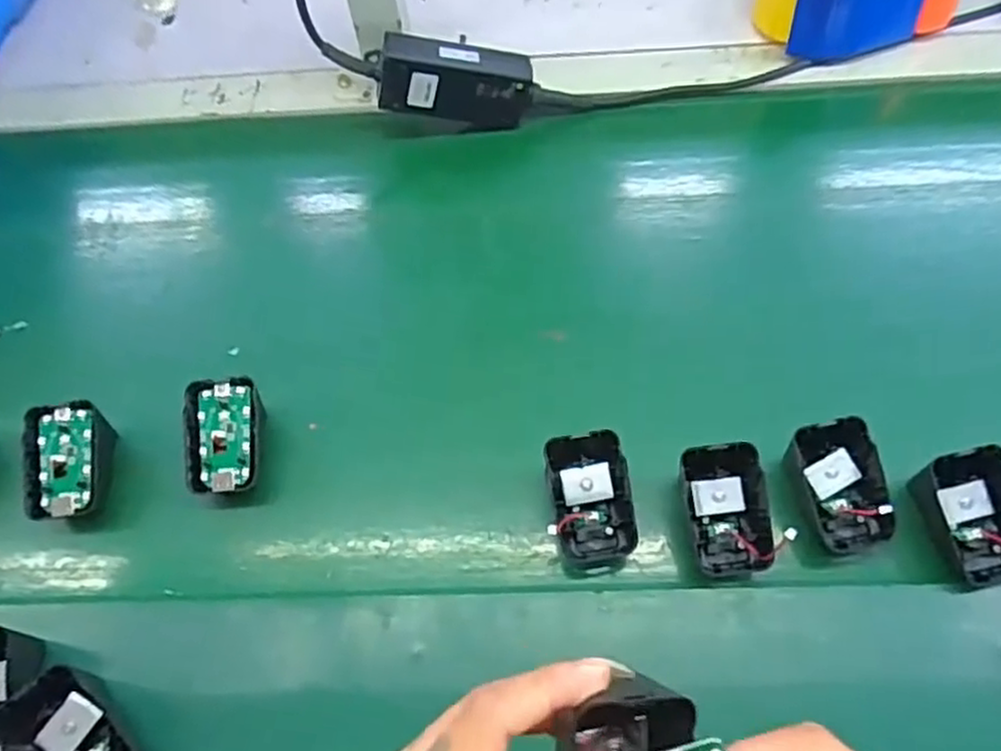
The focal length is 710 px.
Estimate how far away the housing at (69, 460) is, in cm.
43.1
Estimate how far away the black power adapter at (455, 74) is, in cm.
55.0
